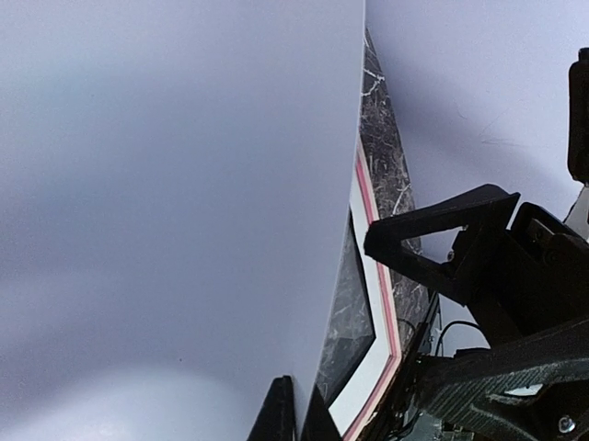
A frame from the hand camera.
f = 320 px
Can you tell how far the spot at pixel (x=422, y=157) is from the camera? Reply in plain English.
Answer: The camera sees the spot at pixel (x=422, y=157) at a depth of 529 millimetres.
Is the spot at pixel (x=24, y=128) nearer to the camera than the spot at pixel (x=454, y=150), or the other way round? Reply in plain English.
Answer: Of the spot at pixel (x=454, y=150) and the spot at pixel (x=24, y=128), the shallower in depth is the spot at pixel (x=24, y=128).
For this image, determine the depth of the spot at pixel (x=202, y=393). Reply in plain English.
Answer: The distance between the lens and the spot at pixel (x=202, y=393) is 161 millimetres.
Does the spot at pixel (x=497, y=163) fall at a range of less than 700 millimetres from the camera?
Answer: yes
